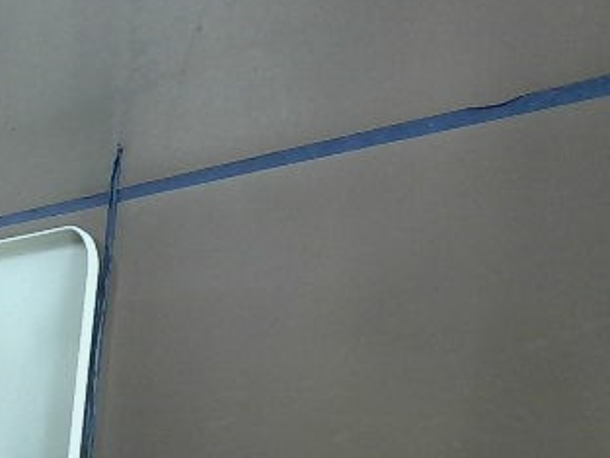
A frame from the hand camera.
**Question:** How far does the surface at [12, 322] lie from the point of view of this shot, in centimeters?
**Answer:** around 70.4 cm

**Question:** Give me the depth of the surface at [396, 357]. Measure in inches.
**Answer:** around 18.8 in

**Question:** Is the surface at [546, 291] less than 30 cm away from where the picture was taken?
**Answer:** no

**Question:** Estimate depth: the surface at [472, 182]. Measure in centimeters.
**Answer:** around 47.5 cm

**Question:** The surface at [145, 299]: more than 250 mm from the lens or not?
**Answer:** yes

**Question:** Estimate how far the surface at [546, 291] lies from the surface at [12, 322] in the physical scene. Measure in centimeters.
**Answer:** around 44.2 cm

